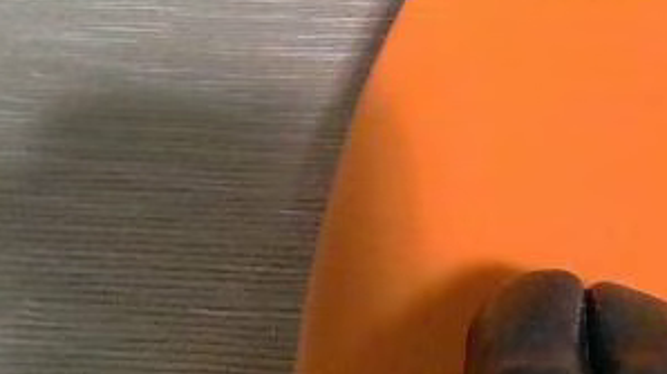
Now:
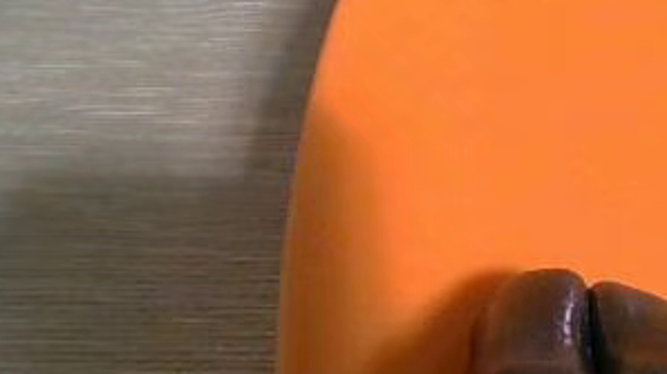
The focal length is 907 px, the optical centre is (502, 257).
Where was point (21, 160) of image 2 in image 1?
[99, 35]
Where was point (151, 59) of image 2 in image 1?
out of view
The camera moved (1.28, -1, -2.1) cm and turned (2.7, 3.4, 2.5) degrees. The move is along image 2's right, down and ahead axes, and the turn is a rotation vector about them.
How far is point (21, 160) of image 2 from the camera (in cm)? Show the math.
Same point in image 1: (99, 35)
Lens distortion: small
With the camera's turn undone = (99, 35) rotated by (-2.7, -3.4, -2.5) degrees = (29, 93)
Disparity in y = 93 - 160 = -67 px
Pixels from centre = 93 - 257 = -164 px
Depth = (focal length × move down - pixels from centre × move ahead) / disparity = (907 × (-1) - (-164) × (-2.1)) / (-67) = (-907 - 344.4) / (-67) = -1251.4 / (-67) = 18.7 cm
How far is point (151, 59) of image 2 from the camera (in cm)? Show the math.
Same point in image 1: out of view, so can't triangulate
Depth by eye ≈ 20.6 cm
